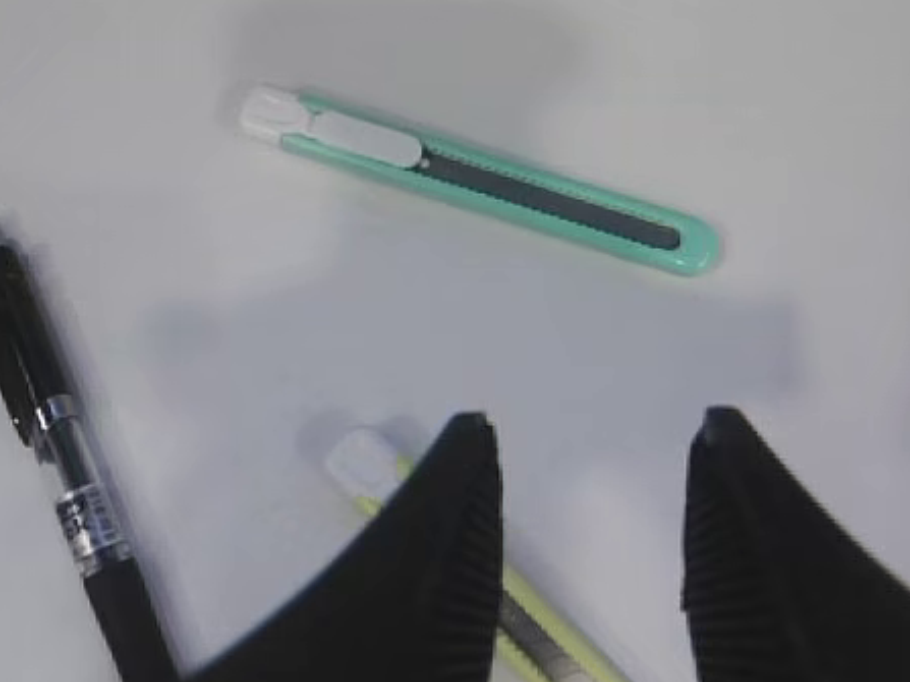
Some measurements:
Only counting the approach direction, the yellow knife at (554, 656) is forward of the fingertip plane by 2.7 inches.
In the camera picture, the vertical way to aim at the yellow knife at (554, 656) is down.
